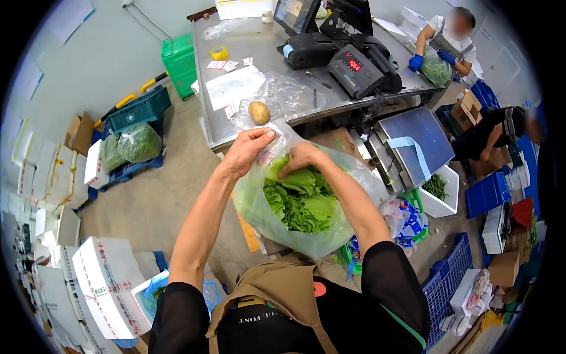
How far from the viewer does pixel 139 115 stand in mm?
1213

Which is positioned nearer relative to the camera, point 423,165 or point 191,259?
point 191,259

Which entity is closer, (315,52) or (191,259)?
(191,259)

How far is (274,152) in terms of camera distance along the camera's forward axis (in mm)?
362

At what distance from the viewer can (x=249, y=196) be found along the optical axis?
0.464 m

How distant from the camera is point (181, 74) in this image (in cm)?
149.1

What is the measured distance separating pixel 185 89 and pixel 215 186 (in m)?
1.903

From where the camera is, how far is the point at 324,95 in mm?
717

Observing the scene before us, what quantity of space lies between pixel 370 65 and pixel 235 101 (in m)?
0.609

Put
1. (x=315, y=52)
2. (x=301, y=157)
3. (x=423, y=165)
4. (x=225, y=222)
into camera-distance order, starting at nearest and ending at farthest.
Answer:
(x=301, y=157) < (x=315, y=52) < (x=423, y=165) < (x=225, y=222)

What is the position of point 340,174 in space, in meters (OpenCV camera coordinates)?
(0.144, -0.009, 0.386)

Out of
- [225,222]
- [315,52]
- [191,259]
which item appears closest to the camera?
[191,259]

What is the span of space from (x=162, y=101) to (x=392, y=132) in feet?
6.381

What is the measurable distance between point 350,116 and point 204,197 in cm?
99.4

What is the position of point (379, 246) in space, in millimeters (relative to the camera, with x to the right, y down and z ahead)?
(191, 124, 276)

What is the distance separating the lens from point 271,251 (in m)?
0.741

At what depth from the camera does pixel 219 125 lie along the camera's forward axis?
2.273 ft

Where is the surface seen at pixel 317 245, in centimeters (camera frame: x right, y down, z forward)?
(12.6, 20.2, 51.5)

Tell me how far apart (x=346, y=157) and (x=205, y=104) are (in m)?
0.629

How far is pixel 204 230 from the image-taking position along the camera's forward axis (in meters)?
0.320

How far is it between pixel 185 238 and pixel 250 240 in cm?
109.1

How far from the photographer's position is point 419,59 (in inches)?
29.19

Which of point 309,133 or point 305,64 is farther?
point 309,133
